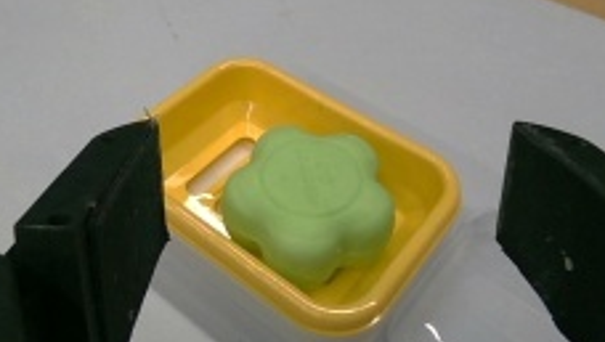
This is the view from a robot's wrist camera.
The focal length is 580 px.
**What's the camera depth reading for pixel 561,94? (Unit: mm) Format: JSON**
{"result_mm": 319}

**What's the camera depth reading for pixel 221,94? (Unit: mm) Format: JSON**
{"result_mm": 274}

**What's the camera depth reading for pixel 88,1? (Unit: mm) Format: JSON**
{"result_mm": 362}

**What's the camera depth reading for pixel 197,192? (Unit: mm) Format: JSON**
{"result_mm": 258}

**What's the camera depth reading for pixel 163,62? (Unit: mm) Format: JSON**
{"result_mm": 326}

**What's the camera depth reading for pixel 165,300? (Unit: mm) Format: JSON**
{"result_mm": 232}

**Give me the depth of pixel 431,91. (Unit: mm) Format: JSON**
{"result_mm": 318}

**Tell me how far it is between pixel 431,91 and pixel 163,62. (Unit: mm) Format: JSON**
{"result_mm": 152}

